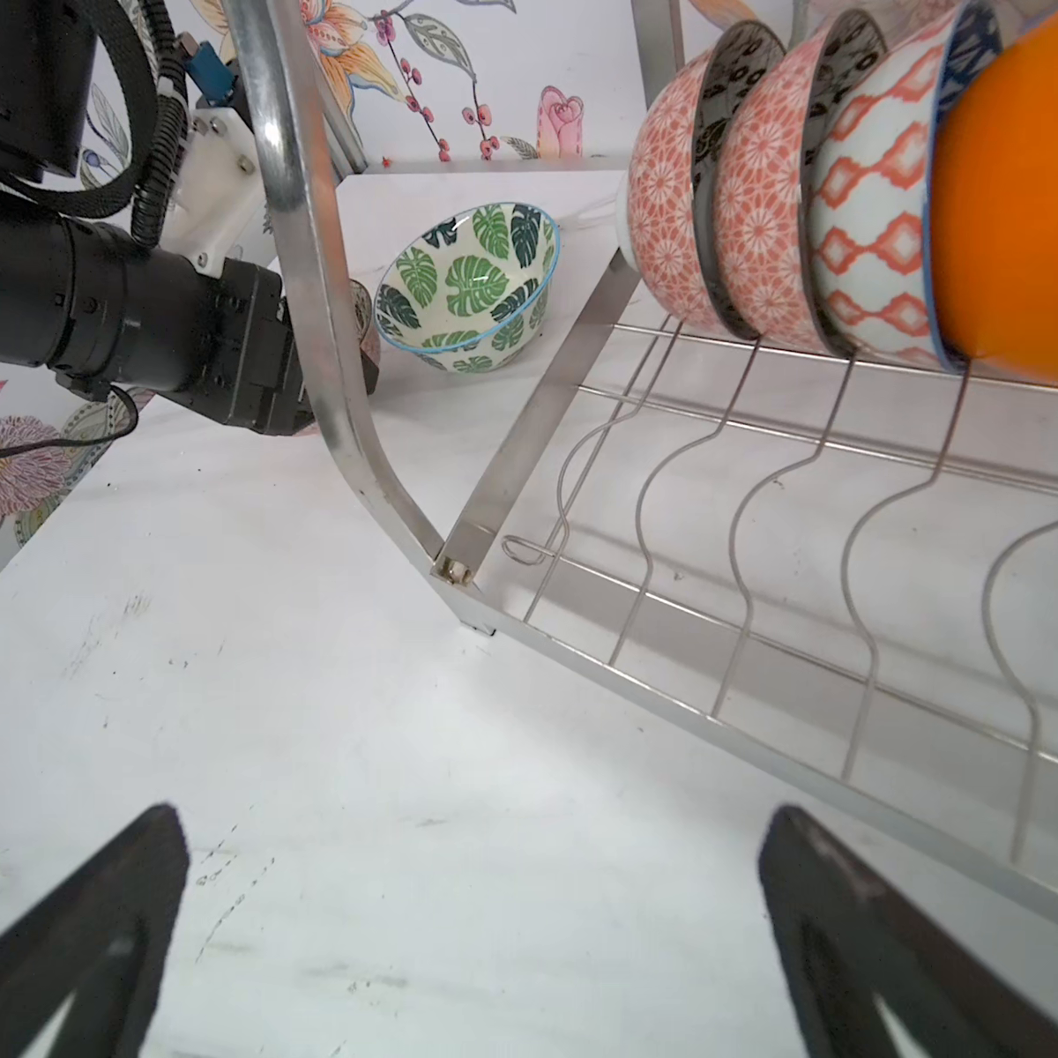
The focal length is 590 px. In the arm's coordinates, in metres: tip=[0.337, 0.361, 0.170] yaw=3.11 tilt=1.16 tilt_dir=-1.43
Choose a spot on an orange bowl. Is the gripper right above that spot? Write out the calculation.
Orange bowl: pixel (1027, 141)
Spot straight below the gripper: (634, 931)
Offset right in the picture ≈ 0.159 m
Offset up in the picture ≈ 0.164 m
Picture right, in the arm's axes = (cos(yaw), sin(yaw)) = (cos(3.11), sin(3.11)) = (-1.000, 0.032)
Picture up, in the arm's axes = (-sin(yaw), cos(yaw)) = (-0.032, -1.000)
Move = offset right × picture right + offset up × picture up = 0.159 × (-1.000, 0.032) + 0.164 × (-0.032, -1.000) = (-0.164, -0.159) m
Target = tip + move = (0.337, 0.361) + (-0.164, -0.159) = (0.173, 0.202) m
Length of the move = √((-0.164)² + (-0.159)²) = 0.228 m
Lined up (within 0.02 m)? 0.228 ≥ 0.02, so no
